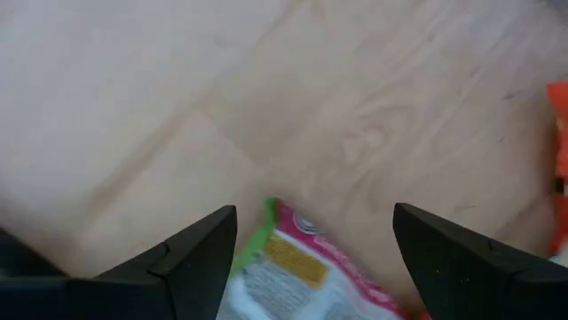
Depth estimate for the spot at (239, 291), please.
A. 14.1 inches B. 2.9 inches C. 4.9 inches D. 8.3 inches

C

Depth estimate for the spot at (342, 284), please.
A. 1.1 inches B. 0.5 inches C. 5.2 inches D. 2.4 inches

C

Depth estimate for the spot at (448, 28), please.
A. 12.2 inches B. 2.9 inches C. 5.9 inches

C

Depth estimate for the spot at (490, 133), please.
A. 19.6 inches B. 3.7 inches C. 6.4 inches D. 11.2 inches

C

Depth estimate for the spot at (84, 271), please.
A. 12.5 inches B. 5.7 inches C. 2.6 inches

B

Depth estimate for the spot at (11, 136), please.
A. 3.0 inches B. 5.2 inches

B

